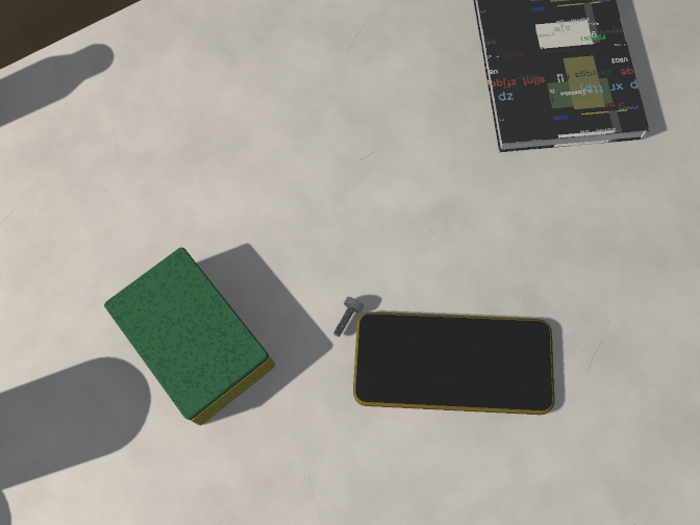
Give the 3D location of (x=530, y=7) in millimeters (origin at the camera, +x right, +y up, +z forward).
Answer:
(154, 217, 597)

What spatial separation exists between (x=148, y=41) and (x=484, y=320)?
38.2cm

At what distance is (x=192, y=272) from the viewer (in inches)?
20.00

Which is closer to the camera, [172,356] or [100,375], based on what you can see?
[172,356]

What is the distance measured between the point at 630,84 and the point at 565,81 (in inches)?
2.06

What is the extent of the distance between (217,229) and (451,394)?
222 millimetres

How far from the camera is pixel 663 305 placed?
51.7 cm

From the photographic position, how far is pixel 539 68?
0.576 metres

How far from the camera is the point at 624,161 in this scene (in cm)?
56.0

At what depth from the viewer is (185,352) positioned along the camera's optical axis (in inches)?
19.20

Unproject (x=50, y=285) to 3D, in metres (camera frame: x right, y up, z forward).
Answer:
(-0.232, -0.018, 0.549)

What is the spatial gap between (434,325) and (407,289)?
0.037m

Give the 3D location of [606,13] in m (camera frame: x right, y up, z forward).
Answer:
(0.217, 0.211, 0.592)

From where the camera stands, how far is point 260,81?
604 mm

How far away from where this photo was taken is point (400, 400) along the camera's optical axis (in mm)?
495

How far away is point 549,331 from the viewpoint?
19.95 inches

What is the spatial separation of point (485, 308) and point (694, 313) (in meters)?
0.152

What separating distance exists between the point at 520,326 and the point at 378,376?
0.109 metres

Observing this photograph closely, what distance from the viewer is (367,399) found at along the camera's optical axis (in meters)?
0.497
